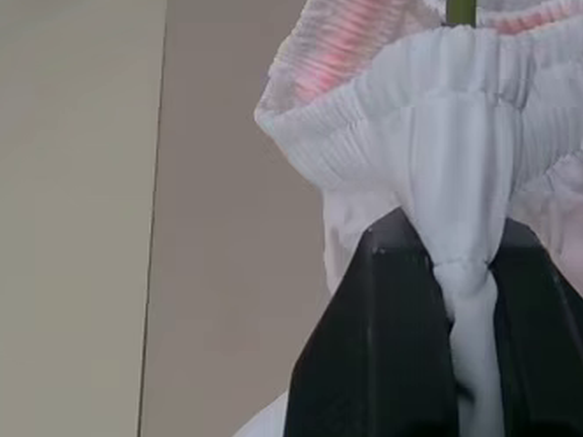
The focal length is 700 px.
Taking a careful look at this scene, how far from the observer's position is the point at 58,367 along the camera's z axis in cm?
40.7

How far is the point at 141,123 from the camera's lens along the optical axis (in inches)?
19.81

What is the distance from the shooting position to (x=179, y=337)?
0.371m

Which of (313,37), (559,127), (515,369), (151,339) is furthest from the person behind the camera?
(151,339)

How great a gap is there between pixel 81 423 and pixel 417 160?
336mm

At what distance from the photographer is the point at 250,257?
37.8 cm

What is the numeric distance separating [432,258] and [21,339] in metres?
0.410

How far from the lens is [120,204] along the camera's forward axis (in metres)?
0.463

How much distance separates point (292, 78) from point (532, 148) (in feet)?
0.178

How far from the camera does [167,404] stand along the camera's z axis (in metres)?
0.351

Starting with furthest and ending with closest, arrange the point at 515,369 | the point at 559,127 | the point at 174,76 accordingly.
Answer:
the point at 174,76 → the point at 559,127 → the point at 515,369

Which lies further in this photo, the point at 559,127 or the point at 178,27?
the point at 178,27

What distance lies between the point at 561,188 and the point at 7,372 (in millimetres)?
386

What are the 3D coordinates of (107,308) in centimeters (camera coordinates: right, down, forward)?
(-10.4, 5.1, 41.5)

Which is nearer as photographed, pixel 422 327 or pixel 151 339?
pixel 422 327

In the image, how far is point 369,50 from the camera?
13.0cm

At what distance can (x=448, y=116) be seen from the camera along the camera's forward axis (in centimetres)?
8.0

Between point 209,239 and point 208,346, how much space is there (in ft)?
0.228

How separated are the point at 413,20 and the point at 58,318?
1.163ft

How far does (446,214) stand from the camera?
0.249ft

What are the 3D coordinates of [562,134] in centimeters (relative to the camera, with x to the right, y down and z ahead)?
(3.8, -1.2, 9.5)

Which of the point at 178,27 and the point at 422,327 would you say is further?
the point at 178,27

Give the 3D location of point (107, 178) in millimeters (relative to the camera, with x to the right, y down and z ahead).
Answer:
(-123, -28, 486)
